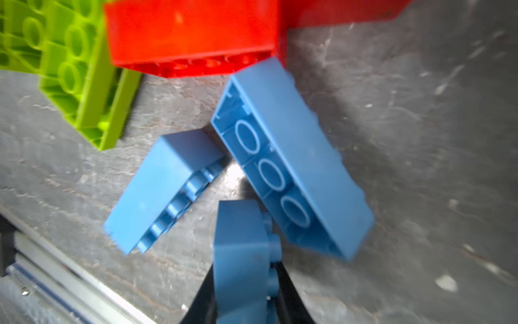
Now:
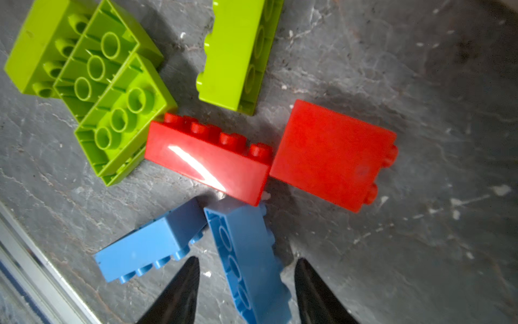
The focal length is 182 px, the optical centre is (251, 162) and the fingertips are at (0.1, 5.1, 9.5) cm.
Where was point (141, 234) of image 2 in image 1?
[142, 174]
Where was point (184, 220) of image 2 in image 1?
[190, 143]
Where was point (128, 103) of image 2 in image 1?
[80, 14]
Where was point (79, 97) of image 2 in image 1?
[34, 46]
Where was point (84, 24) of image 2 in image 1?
out of view
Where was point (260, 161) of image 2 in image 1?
out of view
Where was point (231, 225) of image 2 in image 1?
[249, 93]
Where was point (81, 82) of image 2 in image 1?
[31, 26]
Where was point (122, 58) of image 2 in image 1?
out of view
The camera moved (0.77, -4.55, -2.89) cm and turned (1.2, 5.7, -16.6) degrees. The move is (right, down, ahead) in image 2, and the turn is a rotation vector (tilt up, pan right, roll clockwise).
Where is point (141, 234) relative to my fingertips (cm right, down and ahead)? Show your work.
Same point in image 1: (142, 174)
Lens distortion: small
With the camera's turn undone = (142, 174) rotated by (-1.2, -5.7, 16.6) degrees = (117, 142)
Shift in y = 142 − 234 = -92 px
Pixels from centre = 142 − 162 = -20 px
Depth = (focal length × move down − pixels from centre × move ahead) / shift = (182 × (-4.55) − (-20) × (-2.89)) / (-92) = (-828.1 − 57.8) / (-92) = -885.9 / (-92) = 9.6 cm
Right of the camera ≈ -5.8 cm
Down from the camera ≈ 3.6 cm
Offset = (right, down, depth) − fingertips = (-5.8, 3.6, 9.6) − (0.1, 5.1, 9.5) = (-5.9, -1.5, 0.1) cm
Between the fingers? no
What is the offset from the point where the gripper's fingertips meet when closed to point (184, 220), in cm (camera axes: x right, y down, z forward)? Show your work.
Same point in image 1: (190, 143)
Lens distortion: small
With the camera's turn undone = (190, 143) rotated by (-1.2, -5.7, 16.6) degrees = (177, 126)
Shift in y = 126 − 220 = -94 px
Pixels from centre = 126 − 162 = -36 px
Depth = (focal length × move down − pixels from centre × move ahead) / shift = (182 × (-4.55) − (-36) × (-2.89)) / (-94) = (-828.1 − 104.04) / (-94) = -932.14 / (-94) = 9.9 cm
Right of the camera ≈ -3.6 cm
Down from the camera ≈ 3.0 cm
Offset = (right, down, depth) − fingertips = (-3.6, 3.0, 9.9) − (0.1, 5.1, 9.5) = (-3.7, -2.1, 0.4) cm
Between the fingers? maybe
